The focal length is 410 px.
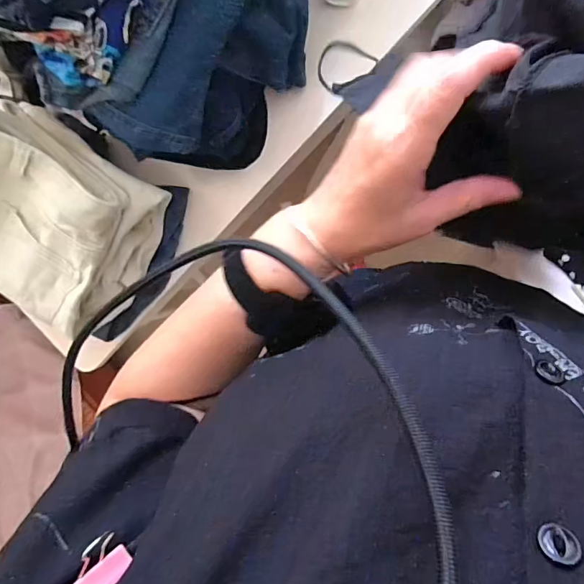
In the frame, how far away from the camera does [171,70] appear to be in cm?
43.1

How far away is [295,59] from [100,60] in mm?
214

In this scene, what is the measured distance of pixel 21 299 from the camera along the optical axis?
53.8 cm

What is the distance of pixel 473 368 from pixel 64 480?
0.671 feet

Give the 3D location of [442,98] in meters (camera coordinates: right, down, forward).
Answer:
(0.075, -0.094, 0.189)

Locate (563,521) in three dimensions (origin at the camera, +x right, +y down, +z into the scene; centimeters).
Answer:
(8.8, 7.3, 12.1)

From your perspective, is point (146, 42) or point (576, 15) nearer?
point (576, 15)

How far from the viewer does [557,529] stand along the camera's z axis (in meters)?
0.120

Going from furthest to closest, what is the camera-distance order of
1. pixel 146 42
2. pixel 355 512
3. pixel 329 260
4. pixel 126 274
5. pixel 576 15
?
pixel 126 274
pixel 146 42
pixel 329 260
pixel 576 15
pixel 355 512

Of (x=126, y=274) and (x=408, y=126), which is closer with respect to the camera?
(x=408, y=126)

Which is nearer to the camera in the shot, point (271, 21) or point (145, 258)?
point (271, 21)

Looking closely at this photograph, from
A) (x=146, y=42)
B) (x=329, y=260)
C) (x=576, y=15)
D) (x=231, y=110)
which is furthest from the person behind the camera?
(x=231, y=110)

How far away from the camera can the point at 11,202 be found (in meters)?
0.505

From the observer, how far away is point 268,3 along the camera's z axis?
430 mm

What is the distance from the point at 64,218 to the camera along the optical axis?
460 millimetres

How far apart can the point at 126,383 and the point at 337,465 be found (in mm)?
211

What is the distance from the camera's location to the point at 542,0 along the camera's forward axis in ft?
0.590

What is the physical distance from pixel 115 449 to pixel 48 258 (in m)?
0.335

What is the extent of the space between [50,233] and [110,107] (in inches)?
6.10

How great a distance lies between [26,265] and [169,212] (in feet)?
0.552

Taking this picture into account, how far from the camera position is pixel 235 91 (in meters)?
0.475

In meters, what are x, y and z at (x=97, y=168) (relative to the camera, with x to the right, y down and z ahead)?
(-0.206, -0.137, 0.483)

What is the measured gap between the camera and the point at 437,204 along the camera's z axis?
231mm
